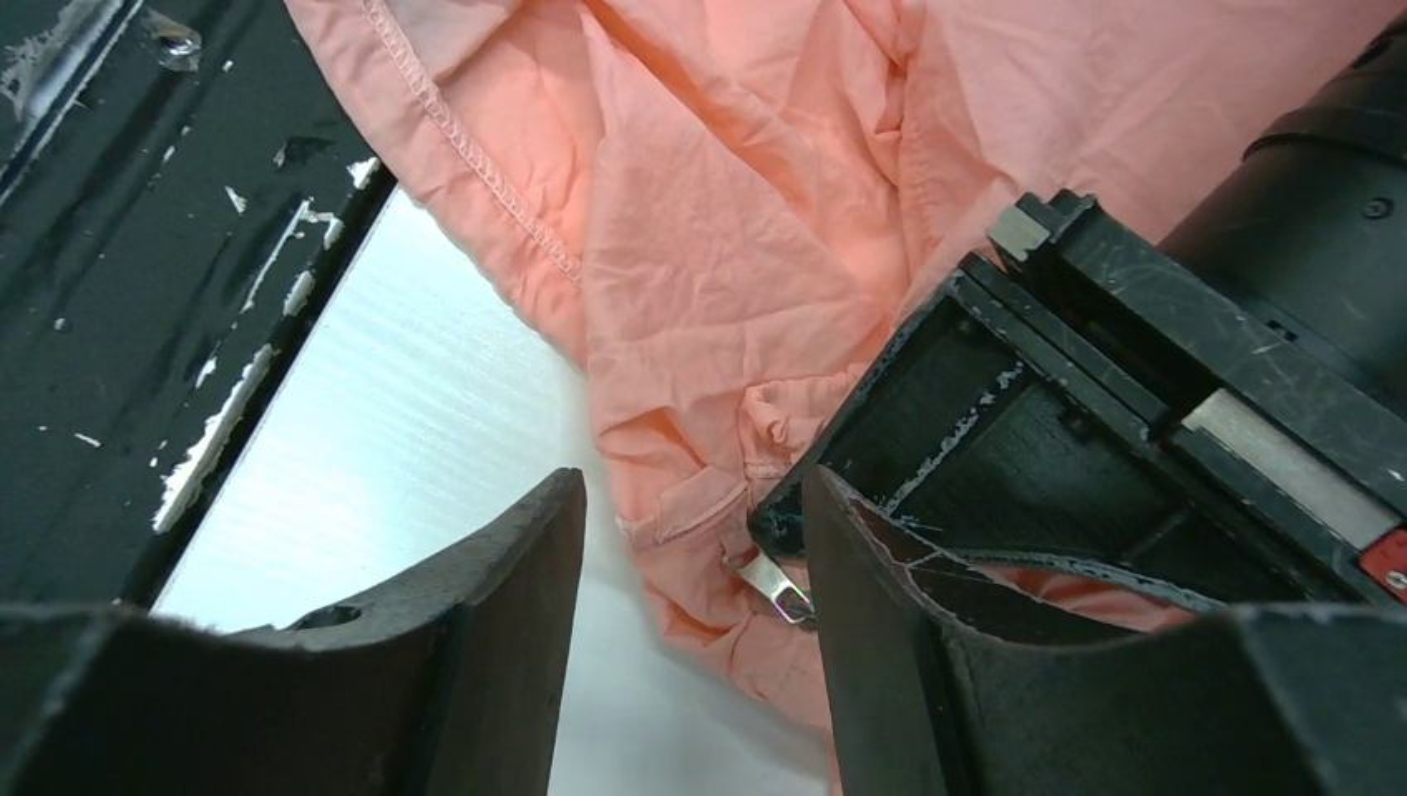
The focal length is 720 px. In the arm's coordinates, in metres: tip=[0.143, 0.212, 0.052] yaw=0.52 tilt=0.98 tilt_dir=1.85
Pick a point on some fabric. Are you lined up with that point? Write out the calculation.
Fabric: at (715, 173)
Spot straight below the gripper: (655, 475)
Error right in the image ≈ 0.014 m
Error up in the image ≈ 0.075 m
Image right, in the arm's axes = (cos(yaw), sin(yaw)) = (cos(0.52), sin(0.52)) = (0.868, 0.497)
Image up, in the arm's axes = (-sin(yaw), cos(yaw)) = (-0.497, 0.868)
Move = error right × image right + error up × image up = 0.014 × (0.868, 0.497) + 0.075 × (-0.497, 0.868) = (-0.025, 0.072) m
Goal = tip + move = (0.143, 0.212) + (-0.025, 0.072) = (0.118, 0.284) m
Length of the move = √((-0.025)² + 0.072²) = 0.076 m
Lined up (within 0.02 m)? 0.076 ≥ 0.02, so no
